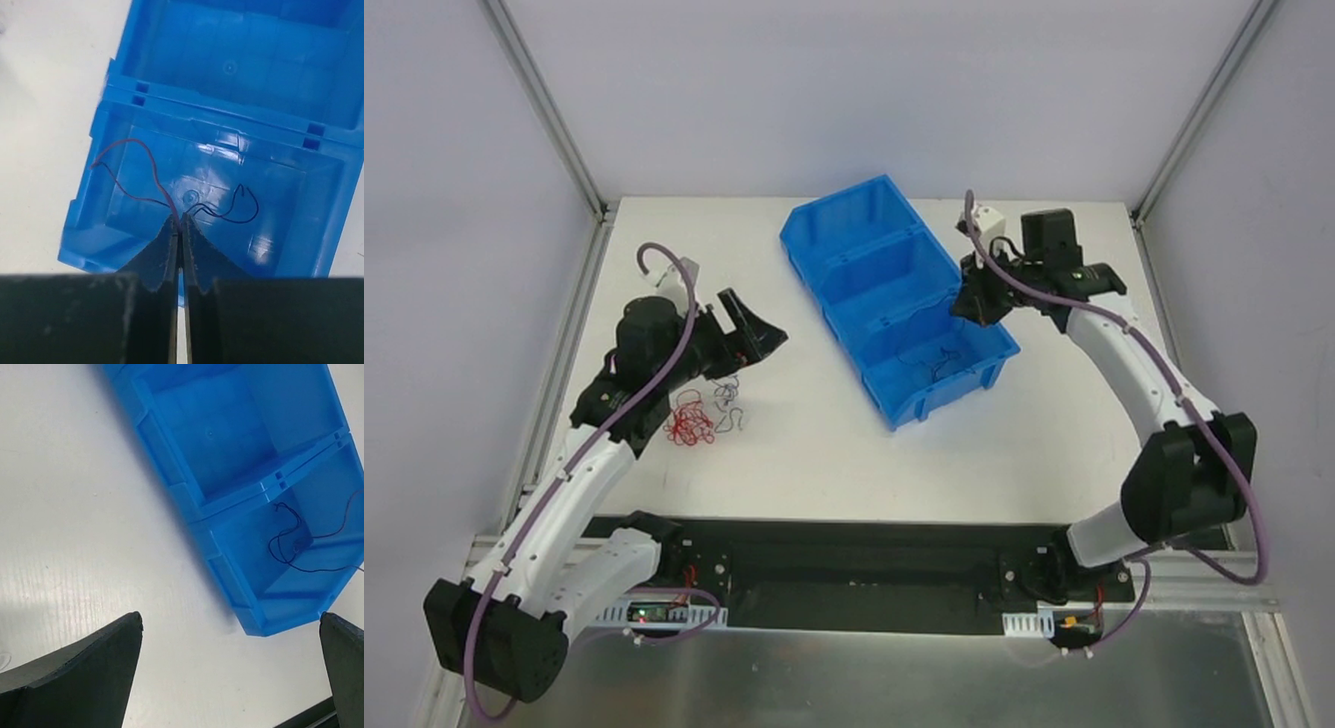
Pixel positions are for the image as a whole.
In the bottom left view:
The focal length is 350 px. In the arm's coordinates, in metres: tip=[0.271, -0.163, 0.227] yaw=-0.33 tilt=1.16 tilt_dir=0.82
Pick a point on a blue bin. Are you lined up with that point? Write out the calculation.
Blue bin: at (170, 461)
Going straight down, the gripper lands at: (70, 618)
Error right in the image: about 0.070 m
Error up in the image: about 0.152 m
Image right, in the arm's axes = (cos(yaw), sin(yaw)) = (cos(-0.33), sin(-0.33)) = (0.946, -0.324)
Image up, in the arm's axes = (-sin(yaw), cos(yaw)) = (0.324, 0.946)
Move = error right * image right + error up * image up = 0.070 * (0.946, -0.324) + 0.152 * (0.324, 0.946) = (0.115, 0.121) m
Target = tip + move = (0.271, -0.163) + (0.115, 0.121) = (0.386, -0.042) m
Distance to move = sqrt(0.115^2 + 0.121^2) = 0.167 m
Lined up (within 0.02 m)? 0.167 >= 0.02, so no
